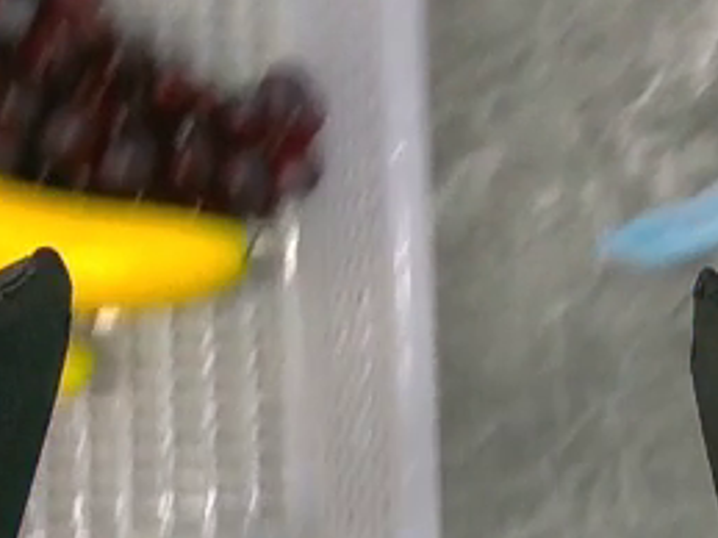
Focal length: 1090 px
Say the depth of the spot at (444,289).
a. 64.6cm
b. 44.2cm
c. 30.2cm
b.
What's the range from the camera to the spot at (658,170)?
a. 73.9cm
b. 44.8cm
b.
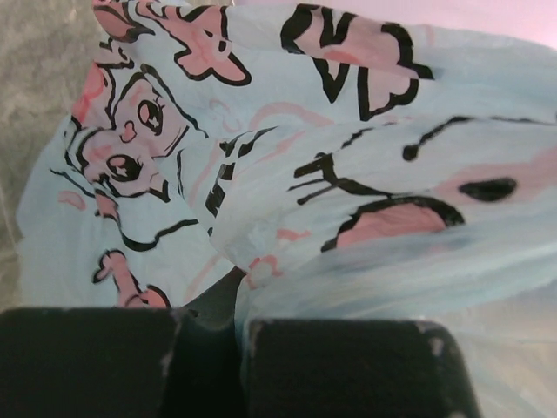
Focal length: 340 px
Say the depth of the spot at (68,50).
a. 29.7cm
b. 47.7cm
a.
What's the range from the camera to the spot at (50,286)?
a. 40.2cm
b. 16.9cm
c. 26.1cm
c.
